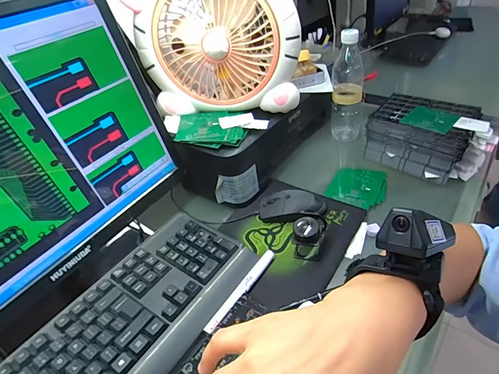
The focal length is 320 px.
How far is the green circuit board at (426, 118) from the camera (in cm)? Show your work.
Endpoints: (399, 122), (460, 116)
Physical span ≈ 11.6 cm
Span in the image = √((460 − 399)² + (122 − 116)²) = 61 px
Depth = focal length × physical span ÷ span in the image = 320 × 11.6 ÷ 61 = 60.9 cm
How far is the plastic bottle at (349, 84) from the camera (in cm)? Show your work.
Endpoints: (348, 28), (346, 142)
Physical span ≈ 24.3 cm
Span in the image = √((348 − 346)² + (142 − 28)²) = 114 px
Depth = focal length × physical span ÷ span in the image = 320 × 24.3 ÷ 114 = 68.2 cm
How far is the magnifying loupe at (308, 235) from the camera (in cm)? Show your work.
Endpoints: (308, 216), (308, 259)
Physical span ≈ 6.6 cm
Span in the image = 259 − 216 = 43 px
Depth = focal length × physical span ÷ span in the image = 320 × 6.6 ÷ 43 = 49.1 cm
